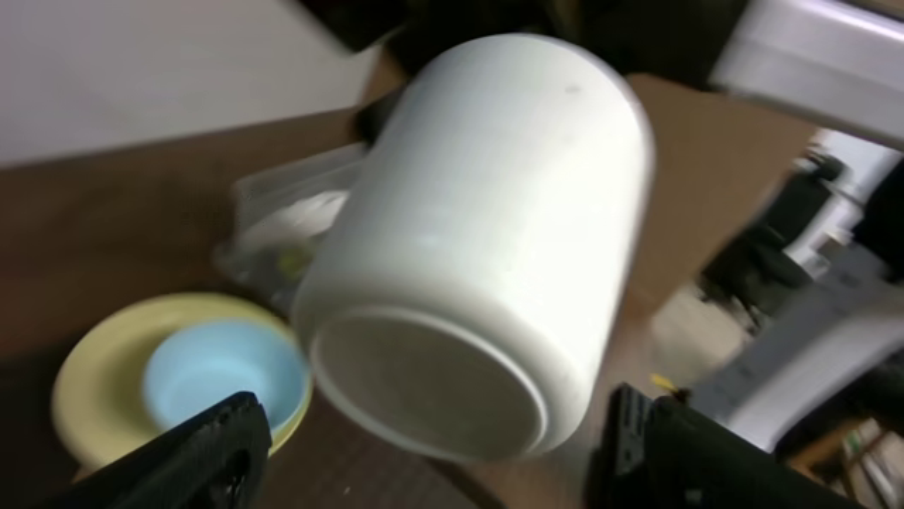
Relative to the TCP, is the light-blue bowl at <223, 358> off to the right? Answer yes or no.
No
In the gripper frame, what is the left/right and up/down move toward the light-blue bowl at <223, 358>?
You'd move 21.2 cm to the left and 19.6 cm down.
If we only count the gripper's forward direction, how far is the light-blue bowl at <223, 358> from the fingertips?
26.2 cm or so.
